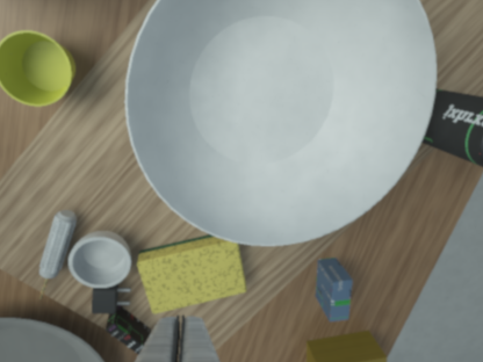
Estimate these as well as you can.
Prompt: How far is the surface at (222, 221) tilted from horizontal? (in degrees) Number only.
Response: 74

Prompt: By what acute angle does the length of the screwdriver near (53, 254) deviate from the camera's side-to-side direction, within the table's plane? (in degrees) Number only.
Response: 66

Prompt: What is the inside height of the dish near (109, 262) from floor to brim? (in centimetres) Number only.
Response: 2.1

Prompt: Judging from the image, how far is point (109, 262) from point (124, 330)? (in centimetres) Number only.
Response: 8.0

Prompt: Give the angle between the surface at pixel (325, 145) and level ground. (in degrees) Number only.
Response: 33

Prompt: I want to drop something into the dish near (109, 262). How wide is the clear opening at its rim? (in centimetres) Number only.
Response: 5.6

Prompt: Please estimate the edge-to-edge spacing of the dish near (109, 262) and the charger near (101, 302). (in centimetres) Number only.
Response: 0.9

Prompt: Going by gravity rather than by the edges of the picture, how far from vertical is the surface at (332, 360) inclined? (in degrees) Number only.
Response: 1

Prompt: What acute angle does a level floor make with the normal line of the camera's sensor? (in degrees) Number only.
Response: 64

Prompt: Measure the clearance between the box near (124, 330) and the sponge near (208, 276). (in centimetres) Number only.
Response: 3.4

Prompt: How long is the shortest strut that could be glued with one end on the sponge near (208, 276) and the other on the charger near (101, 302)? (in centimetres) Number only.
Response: 1.9

